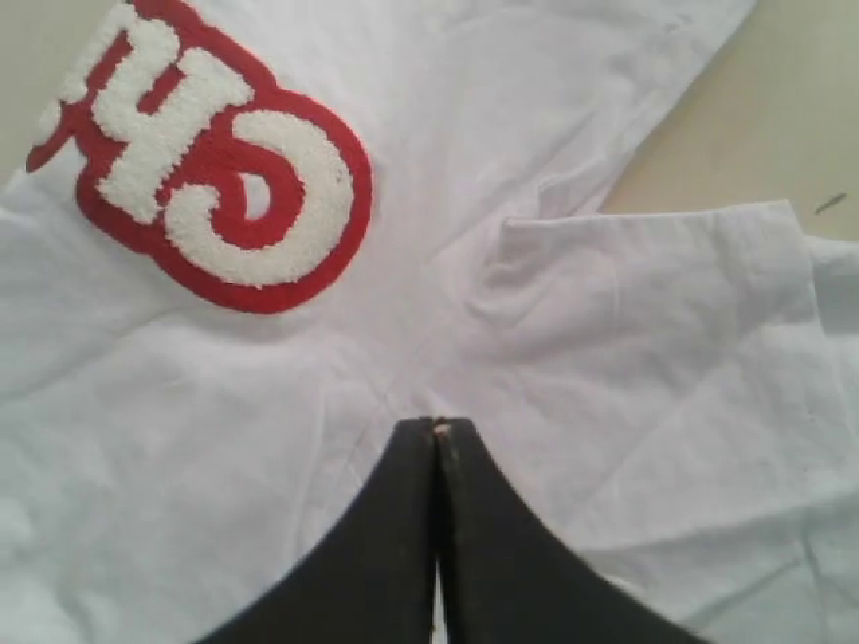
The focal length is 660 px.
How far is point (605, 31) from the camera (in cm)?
27.1
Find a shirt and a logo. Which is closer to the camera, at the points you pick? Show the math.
Shirt: pixel (643, 349), depth ~ 25.4 cm
Logo: pixel (215, 173), depth ~ 28.4 cm
Depths: 25.4 < 28.4
Closer: shirt
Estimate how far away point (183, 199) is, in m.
0.284
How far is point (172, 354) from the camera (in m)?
0.275
